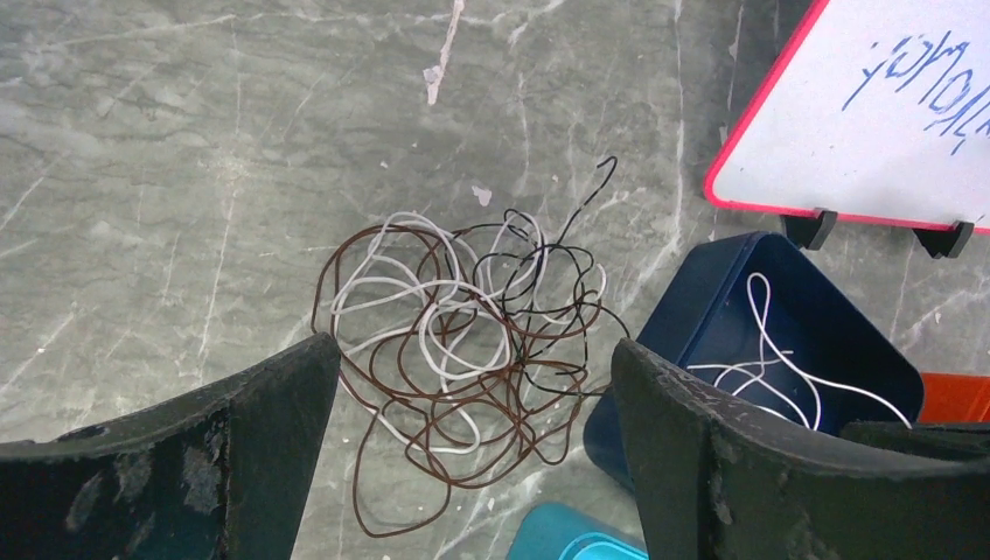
my fingertips and the navy tray located at [699, 331]: how far apart (cm)?
Answer:
19.6 centimeters
